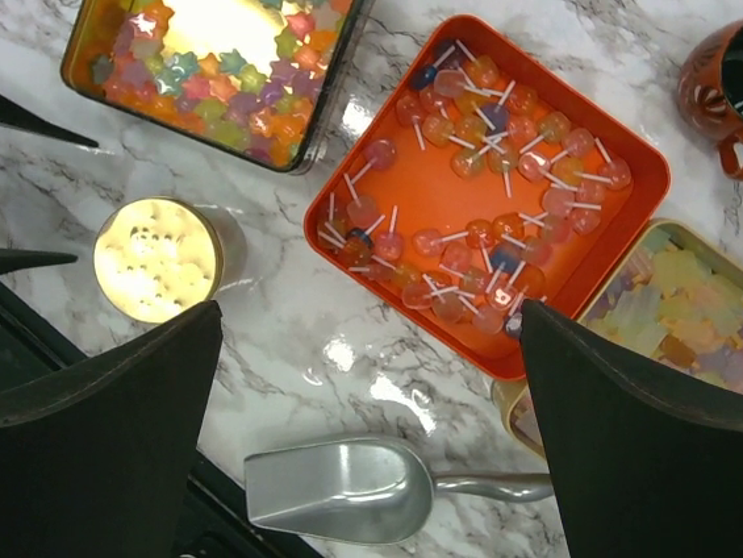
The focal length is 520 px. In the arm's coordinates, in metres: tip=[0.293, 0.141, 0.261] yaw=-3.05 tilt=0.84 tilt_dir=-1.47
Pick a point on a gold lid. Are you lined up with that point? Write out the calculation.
Gold lid: pixel (157, 261)
Where the gripper would land if it went straight down: (387, 262)
Offset right in the picture ~ -0.148 m
Offset up in the picture ~ 0.007 m
Picture right, in the arm's axes = (cos(yaw), sin(yaw)) = (cos(-3.05), sin(-3.05)) = (-0.996, -0.091)
Picture up, in the arm's axes = (-sin(yaw), cos(yaw)) = (0.091, -0.996)
Move = offset right * picture right + offset up * picture up = -0.148 * (-0.996, -0.091) + 0.007 * (0.091, -0.996) = (0.148, 0.006) m
Goal = tip + move = (0.293, 0.141) + (0.148, 0.006) = (0.441, 0.147) m
Distance to move = sqrt(0.148**2 + 0.006**2) = 0.148 m
Lined up (within 0.02 m)? 0.148 >= 0.02, so no
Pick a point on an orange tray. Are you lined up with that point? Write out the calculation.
Orange tray: pixel (400, 190)
Where the gripper would land if it went straight down: (387, 262)
Offset right in the picture ~ 0.010 m
Offset up in the picture ~ 0.054 m
Picture right, in the arm's axes = (cos(yaw), sin(yaw)) = (cos(-3.05), sin(-3.05)) = (-0.996, -0.091)
Picture up, in the arm's axes = (-sin(yaw), cos(yaw)) = (0.091, -0.996)
Move = offset right * picture right + offset up * picture up = 0.010 * (-0.996, -0.091) + 0.054 * (0.091, -0.996) = (-0.005, -0.055) m
Goal = tip + move = (0.293, 0.141) + (-0.005, -0.055) = (0.288, 0.086) m
Distance to move = sqrt((-0.005)**2 + (-0.055)**2) = 0.055 m
Lined up (within 0.02 m)? 0.055 >= 0.02, so no
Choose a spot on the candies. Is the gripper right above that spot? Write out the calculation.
Candies: pixel (262, 137)
Where the gripper would land if it went straight down: (387, 262)
Offset right in the picture ~ -0.090 m
Offset up in the picture ~ 0.094 m
Picture right, in the arm's axes = (cos(yaw), sin(yaw)) = (cos(-3.05), sin(-3.05)) = (-0.996, -0.091)
Picture up, in the arm's axes = (-sin(yaw), cos(yaw)) = (0.091, -0.996)
Move = offset right * picture right + offset up * picture up = -0.090 * (-0.996, -0.091) + 0.094 * (0.091, -0.996) = (0.098, -0.085) m
Goal = tip + move = (0.293, 0.141) + (0.098, -0.085) = (0.391, 0.056) m
Distance to move = sqrt(0.098**2 + (-0.085)**2) = 0.130 m
Lined up (within 0.02 m)? 0.130 >= 0.02, so no
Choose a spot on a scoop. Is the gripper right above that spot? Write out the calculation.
Scoop: pixel (347, 490)
Where the gripper would land if it went straight down: (387, 262)
Offset right in the picture ~ -0.035 m
Offset up in the picture ~ -0.182 m
Picture right, in the arm's axes = (cos(yaw), sin(yaw)) = (cos(-3.05), sin(-3.05)) = (-0.996, -0.091)
Picture up, in the arm's axes = (-sin(yaw), cos(yaw)) = (0.091, -0.996)
Move = offset right * picture right + offset up * picture up = -0.035 * (-0.996, -0.091) + (-0.182) * (0.091, -0.996) = (0.018, 0.184) m
Goal = tip + move = (0.293, 0.141) + (0.018, 0.184) = (0.311, 0.325) m
Distance to move = sqrt(0.018**2 + 0.184**2) = 0.185 m
Lined up (within 0.02 m)? 0.185 >= 0.02, so no
